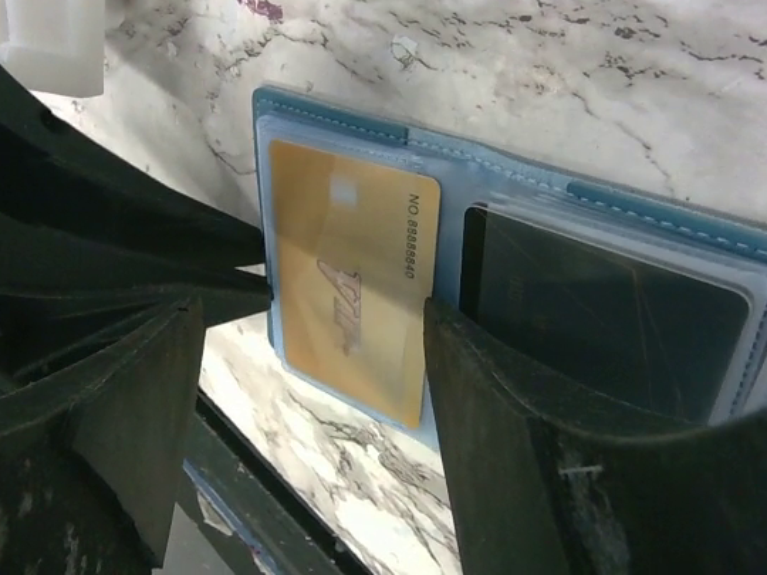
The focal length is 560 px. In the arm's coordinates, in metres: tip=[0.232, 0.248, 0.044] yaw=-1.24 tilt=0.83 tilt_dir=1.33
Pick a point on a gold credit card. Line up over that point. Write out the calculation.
Gold credit card: at (354, 220)
Where the gripper would land: (357, 283)
Gap right in the picture ~ 0.000 m
Gap up in the picture ~ 0.020 m
Picture right, in the arm's axes = (cos(yaw), sin(yaw)) = (cos(-1.24), sin(-1.24)) = (0.325, -0.946)
Picture up, in the arm's axes = (-sin(yaw), cos(yaw)) = (0.946, 0.325)
Move = gap right * picture right + gap up * picture up = 0.000 * (0.325, -0.946) + 0.020 * (0.946, 0.325) = (0.019, 0.007) m
Target = tip + move = (0.232, 0.248) + (0.019, 0.007) = (0.251, 0.255) m
Distance to move = sqrt(0.019**2 + 0.007**2) = 0.02025 m
Lined up to begin with (within 0.02 m)? 0.02025 >= 0.02, so no
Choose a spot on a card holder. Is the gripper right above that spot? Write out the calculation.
Card holder: at (683, 270)
Where the gripper would land: (357, 283)
Gap right in the picture ~ 0.076 m
Gap up in the picture ~ 0.031 m
Picture right, in the arm's axes = (cos(yaw), sin(yaw)) = (cos(-1.24), sin(-1.24)) = (0.325, -0.946)
Picture up, in the arm's axes = (-sin(yaw), cos(yaw)) = (0.946, 0.325)
Move = gap right * picture right + gap up * picture up = 0.076 * (0.325, -0.946) + 0.031 * (0.946, 0.325) = (0.054, -0.062) m
Target = tip + move = (0.232, 0.248) + (0.054, -0.062) = (0.286, 0.186) m
Distance to move = sqrt(0.054**2 + (-0.062)**2) = 0.082 m
Lined up (within 0.02 m)? 0.082 >= 0.02, so no
